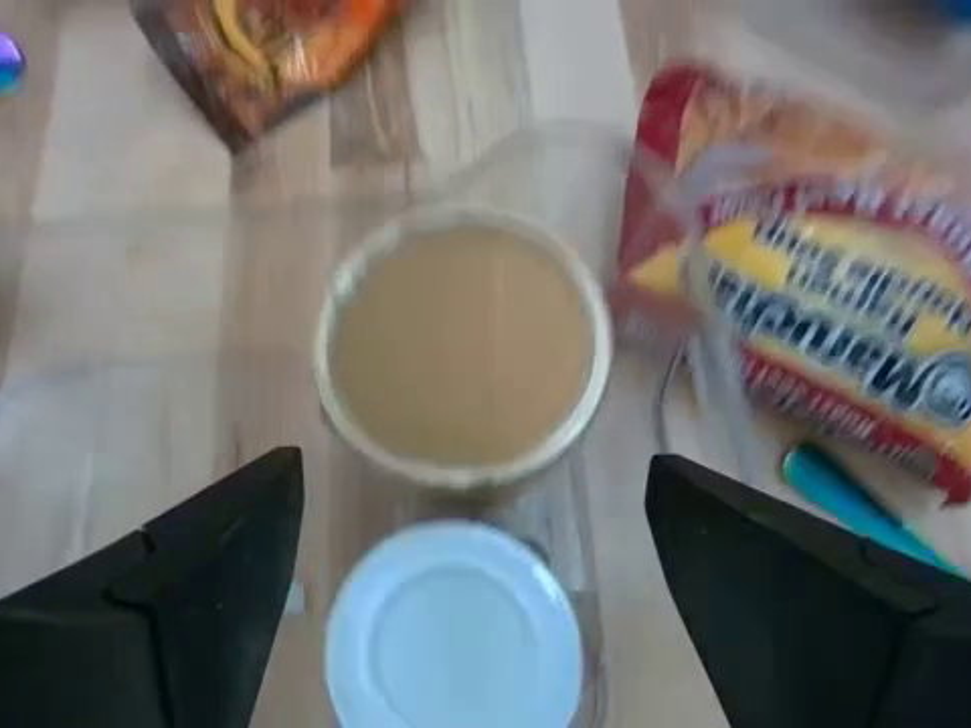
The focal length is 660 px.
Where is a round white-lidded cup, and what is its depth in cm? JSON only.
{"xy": [454, 627], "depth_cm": 11.6}
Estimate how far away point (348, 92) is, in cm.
29.4
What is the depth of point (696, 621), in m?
0.091
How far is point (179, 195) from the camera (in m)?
0.283
